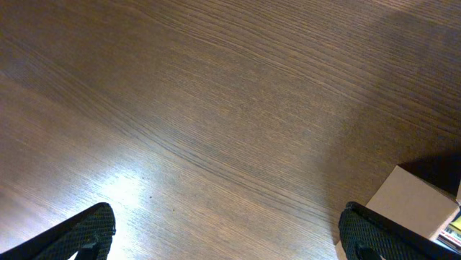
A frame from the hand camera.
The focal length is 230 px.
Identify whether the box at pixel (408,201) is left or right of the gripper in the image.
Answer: right
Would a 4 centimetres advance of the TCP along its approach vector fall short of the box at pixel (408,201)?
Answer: yes
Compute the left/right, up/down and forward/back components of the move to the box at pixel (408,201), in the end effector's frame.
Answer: right: 17.6 centimetres / down: 9.1 centimetres / forward: 10.5 centimetres
